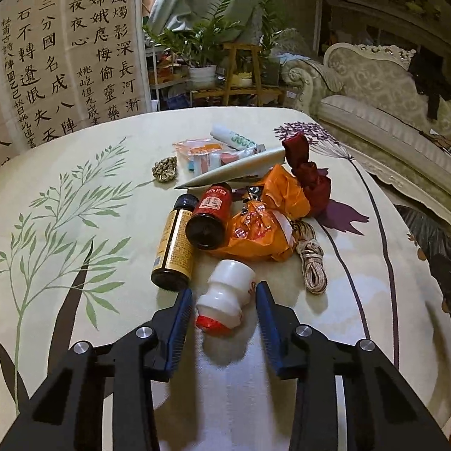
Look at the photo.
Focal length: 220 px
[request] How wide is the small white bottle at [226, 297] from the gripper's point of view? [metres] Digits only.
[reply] 0.022
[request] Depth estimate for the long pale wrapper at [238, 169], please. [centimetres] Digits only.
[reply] 15.6
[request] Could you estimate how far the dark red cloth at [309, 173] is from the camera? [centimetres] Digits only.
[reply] 15.6
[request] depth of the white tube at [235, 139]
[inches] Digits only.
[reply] 9.3
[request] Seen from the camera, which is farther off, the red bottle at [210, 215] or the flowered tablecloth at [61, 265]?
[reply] flowered tablecloth
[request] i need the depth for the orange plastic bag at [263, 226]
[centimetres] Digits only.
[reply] 12.3
